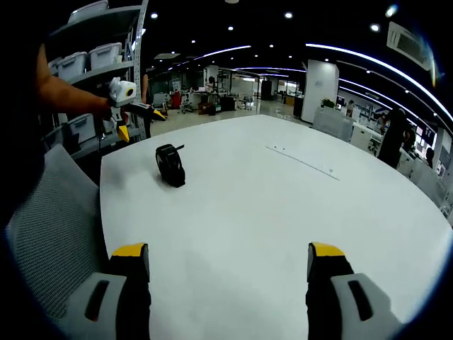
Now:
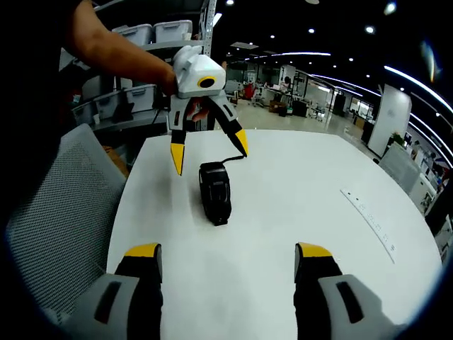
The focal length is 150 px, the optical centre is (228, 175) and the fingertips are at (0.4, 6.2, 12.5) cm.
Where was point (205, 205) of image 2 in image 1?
[166, 175]
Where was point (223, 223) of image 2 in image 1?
[182, 184]
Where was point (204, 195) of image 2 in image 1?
[164, 167]
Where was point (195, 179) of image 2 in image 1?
[153, 168]
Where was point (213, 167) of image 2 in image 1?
[165, 147]
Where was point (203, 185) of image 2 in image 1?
[161, 162]
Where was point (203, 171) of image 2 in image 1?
[159, 151]
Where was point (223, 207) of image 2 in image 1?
[179, 173]
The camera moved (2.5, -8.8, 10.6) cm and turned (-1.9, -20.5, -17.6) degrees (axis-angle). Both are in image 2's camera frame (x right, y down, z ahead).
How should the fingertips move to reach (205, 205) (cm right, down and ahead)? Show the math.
Match in image 1: (166, 175)
Lens distortion: small
With the camera's turn undone = (166, 175) rotated by (1.9, 20.5, 17.6) degrees = (225, 161)
Shift in y = 161 - 205 = -44 px
Pixels from centre = 161 - 175 = -14 px
Depth = (focal length · move down - pixels from centre · move ahead) / shift = (150 · (-8.8) - (-14) · 10.6) / (-44) = (-1320 - (-148.4)) / (-44) = -1171.6 / (-44) = 26.6 cm
Right of the camera ≈ -4.2 cm
Down from the camera ≈ 5.5 cm
From the fingertips = (right, down, depth) - fingertips = (-4.2, 5.5, 26.6) - (0.4, 6.2, 12.5) = (-4.6, -0.7, 14.1) cm
If I closed now, would that point be between the fingertips? no
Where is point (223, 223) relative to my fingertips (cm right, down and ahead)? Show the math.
Match in image 1: (182, 184)
Lens distortion: small
With the camera's turn undone = (182, 184) rotated by (1.9, 20.5, 17.6) degrees = (236, 173)
Shift in y = 173 - 223 = -50 px
Pixels from centre = 173 - 175 = -2 px
Depth = (focal length · move down - pixels from centre · move ahead) / shift = (150 · (-8.8) - (-2) · 10.6) / (-50) = (-1320 - (-21.2)) / (-50) = -1298.8 / (-50) = 26.0 cm
Right of the camera ≈ -0.9 cm
Down from the camera ≈ 8.7 cm
From the fingertips = (right, down, depth) - fingertips = (-0.9, 8.7, 26.0) - (0.4, 6.2, 12.5) = (-1.3, 2.5, 13.5) cm
If I closed now, would that point be between the fingertips? no
